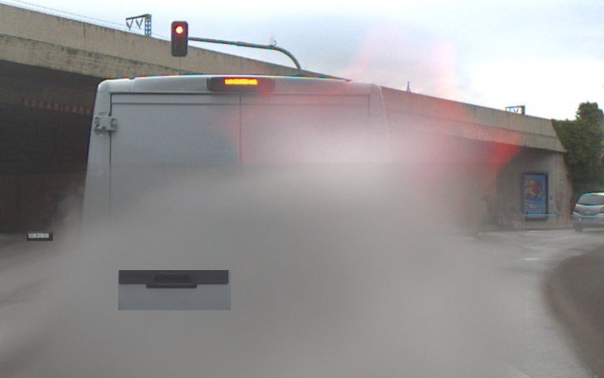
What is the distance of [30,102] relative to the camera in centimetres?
4298

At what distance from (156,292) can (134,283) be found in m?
0.15

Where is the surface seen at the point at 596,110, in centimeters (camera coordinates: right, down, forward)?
(1868, -476, 7660)

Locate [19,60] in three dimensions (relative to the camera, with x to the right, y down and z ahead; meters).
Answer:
(-9.31, -4.03, 39.25)

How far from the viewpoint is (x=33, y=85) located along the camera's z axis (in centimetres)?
4306

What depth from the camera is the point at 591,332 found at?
485 inches

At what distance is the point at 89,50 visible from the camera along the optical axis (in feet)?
137

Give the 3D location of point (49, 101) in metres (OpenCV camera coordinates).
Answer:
(-9.26, -3.04, 43.69)

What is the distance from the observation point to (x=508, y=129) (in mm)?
68067

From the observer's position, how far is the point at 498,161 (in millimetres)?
72609

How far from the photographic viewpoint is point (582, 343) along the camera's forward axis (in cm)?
1219

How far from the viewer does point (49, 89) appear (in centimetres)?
4364

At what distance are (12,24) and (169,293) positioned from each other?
3304 centimetres

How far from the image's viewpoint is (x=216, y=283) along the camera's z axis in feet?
25.2

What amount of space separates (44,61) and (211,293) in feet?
111

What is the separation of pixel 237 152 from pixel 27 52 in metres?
33.2
